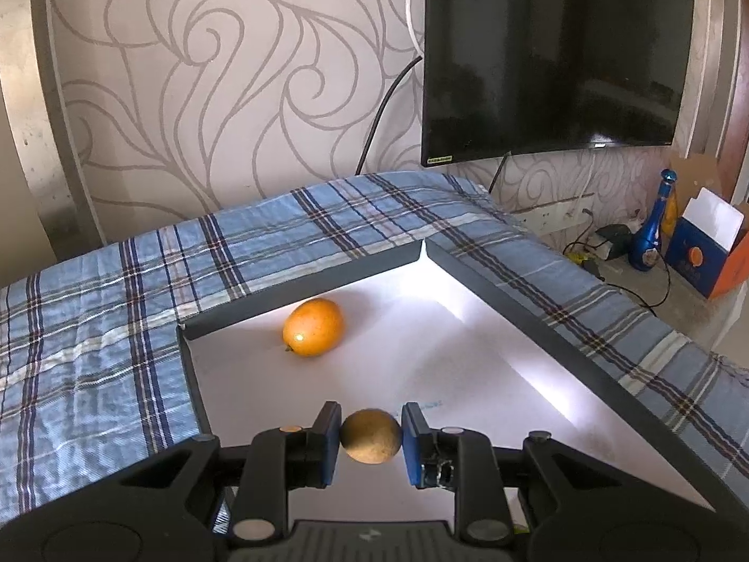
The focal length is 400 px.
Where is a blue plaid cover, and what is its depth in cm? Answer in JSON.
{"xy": [81, 326], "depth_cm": 26.3}
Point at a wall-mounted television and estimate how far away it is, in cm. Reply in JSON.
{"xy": [553, 67], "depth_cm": 50.9}
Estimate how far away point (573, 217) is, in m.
0.908
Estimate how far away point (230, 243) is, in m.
0.341
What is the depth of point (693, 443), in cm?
17.0
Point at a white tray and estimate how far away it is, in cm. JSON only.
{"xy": [478, 390], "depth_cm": 21.4}
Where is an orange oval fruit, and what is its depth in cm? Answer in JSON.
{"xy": [313, 326], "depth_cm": 22.2}
